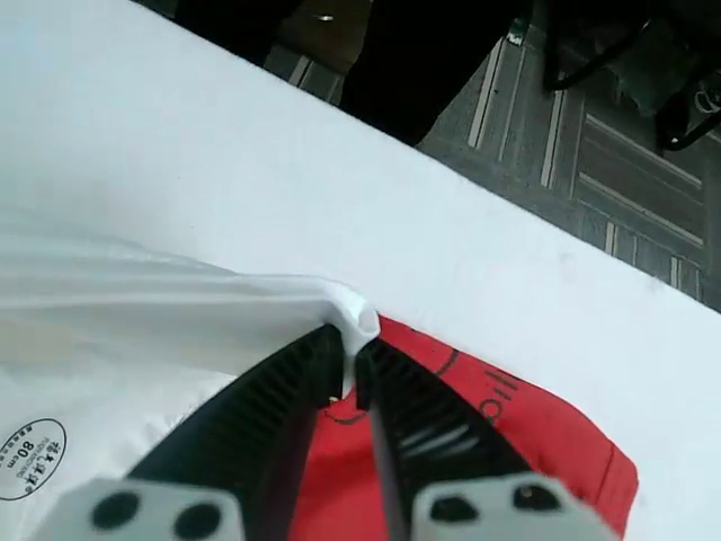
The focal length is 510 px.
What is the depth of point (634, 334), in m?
0.347
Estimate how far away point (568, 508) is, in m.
0.075
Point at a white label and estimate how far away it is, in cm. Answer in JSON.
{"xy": [30, 455], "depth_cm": 20.8}
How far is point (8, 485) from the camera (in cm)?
20.2
